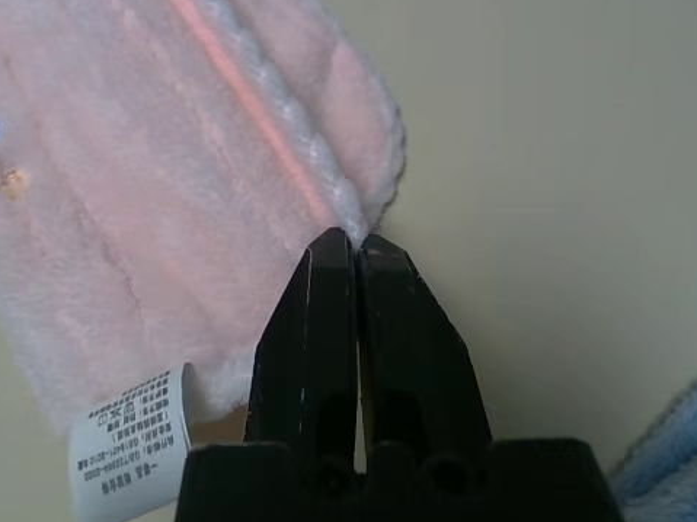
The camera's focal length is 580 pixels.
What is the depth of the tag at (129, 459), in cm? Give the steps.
Real size ≈ 2.2 cm
Edge pixels: (124, 393), (134, 517)
Size in the image = √((134 - 124)² + (517 - 393)²) = 124 px
Depth = focal length · real size / size in the image = 580 · 2.2 / 124 = 10.3 cm
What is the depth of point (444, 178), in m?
0.170
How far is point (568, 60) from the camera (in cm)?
18.4
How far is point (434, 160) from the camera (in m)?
0.171
